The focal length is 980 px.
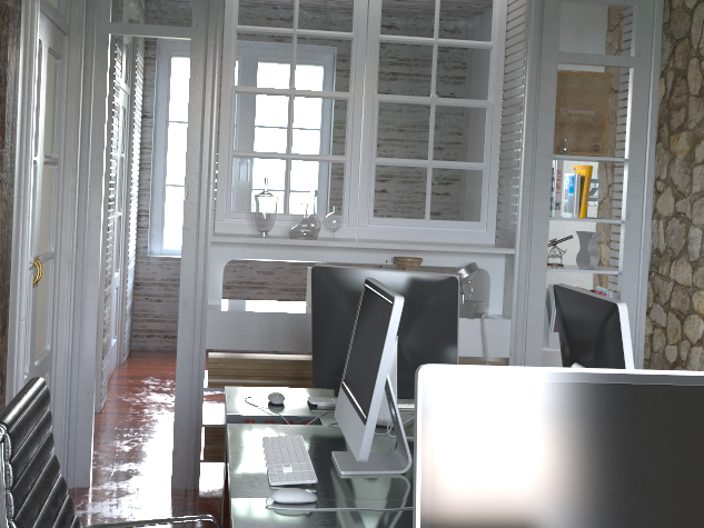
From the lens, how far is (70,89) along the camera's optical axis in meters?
4.36

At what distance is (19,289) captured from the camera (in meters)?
3.28

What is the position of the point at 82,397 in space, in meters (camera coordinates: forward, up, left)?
(4.63, -0.62, 1.26)

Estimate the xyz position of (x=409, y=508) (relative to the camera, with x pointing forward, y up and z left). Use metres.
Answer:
(2.34, -0.57, -0.13)

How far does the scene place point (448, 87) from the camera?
5.11m

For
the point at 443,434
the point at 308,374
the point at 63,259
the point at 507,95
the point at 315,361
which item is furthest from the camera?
the point at 507,95

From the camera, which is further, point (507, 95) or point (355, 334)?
point (507, 95)

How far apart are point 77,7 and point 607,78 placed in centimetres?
263

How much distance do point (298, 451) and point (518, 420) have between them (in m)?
1.30

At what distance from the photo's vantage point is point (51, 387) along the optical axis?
4422 mm

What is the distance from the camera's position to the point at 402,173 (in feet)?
16.8

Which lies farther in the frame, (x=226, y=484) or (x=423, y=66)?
(x=423, y=66)

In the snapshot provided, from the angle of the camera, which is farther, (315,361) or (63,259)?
(63,259)

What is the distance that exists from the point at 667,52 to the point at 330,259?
194 centimetres

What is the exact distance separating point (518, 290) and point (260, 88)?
1.64 meters

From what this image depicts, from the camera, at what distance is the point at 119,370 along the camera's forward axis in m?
7.44

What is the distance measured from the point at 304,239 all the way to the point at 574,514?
333 centimetres

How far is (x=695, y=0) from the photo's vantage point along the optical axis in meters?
4.55

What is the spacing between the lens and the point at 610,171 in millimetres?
5466

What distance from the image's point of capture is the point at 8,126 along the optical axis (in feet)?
9.81

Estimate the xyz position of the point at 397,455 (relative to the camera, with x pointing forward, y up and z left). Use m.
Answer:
(2.72, -0.52, -0.12)

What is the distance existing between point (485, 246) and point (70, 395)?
84.1 inches

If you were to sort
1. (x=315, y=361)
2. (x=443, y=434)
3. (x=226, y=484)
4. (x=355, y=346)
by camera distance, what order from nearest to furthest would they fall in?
(x=443, y=434)
(x=355, y=346)
(x=226, y=484)
(x=315, y=361)
